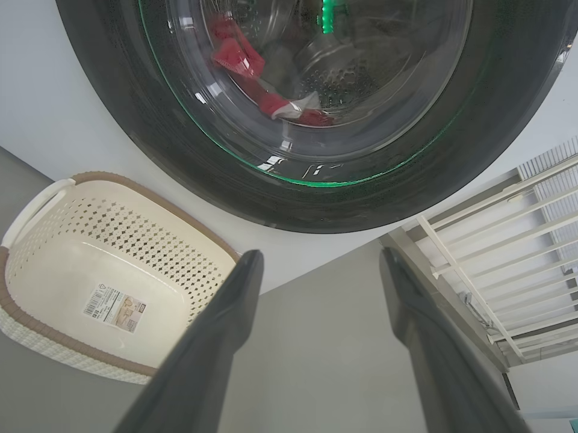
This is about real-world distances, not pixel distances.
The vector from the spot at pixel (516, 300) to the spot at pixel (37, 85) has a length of two hundred sixty-two centimetres.
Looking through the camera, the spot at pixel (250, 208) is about forty-two centimetres away.
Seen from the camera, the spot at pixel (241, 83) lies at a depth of forty-three centimetres.
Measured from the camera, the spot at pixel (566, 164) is one hundred twenty-five centimetres away.
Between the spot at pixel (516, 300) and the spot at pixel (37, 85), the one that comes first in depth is the spot at pixel (37, 85).
